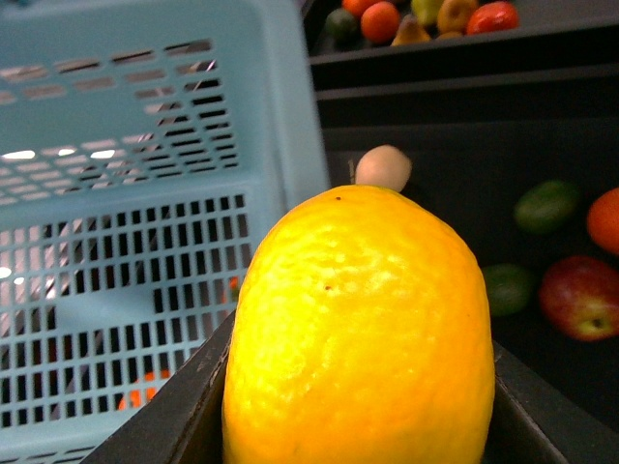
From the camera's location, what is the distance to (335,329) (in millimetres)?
62

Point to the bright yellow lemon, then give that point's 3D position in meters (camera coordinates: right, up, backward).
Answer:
(358, 329), at (0.008, -0.015, -0.061)

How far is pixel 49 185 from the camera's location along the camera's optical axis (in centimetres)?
31.5

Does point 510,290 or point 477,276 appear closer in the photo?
point 477,276

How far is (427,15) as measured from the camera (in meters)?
0.801

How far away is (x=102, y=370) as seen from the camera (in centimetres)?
33.3

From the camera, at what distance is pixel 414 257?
0.215 ft

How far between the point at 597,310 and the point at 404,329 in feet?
1.337

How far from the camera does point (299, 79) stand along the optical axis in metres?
0.167

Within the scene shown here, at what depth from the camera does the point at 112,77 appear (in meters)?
0.217

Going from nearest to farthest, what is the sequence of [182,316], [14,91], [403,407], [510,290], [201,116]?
1. [403,407]
2. [14,91]
3. [201,116]
4. [182,316]
5. [510,290]

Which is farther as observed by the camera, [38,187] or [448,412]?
[38,187]

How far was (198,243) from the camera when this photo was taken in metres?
0.353

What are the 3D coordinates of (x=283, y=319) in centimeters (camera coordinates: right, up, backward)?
(-0.4, -1.4, -6.4)

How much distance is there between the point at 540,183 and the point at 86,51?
54.4 cm

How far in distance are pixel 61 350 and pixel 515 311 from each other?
18.18 inches

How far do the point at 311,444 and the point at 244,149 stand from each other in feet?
0.904

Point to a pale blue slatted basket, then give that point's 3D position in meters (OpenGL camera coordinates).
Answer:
(145,222), at (-0.147, 0.013, -0.345)

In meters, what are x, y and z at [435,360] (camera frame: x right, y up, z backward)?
(0.020, -0.020, -0.061)
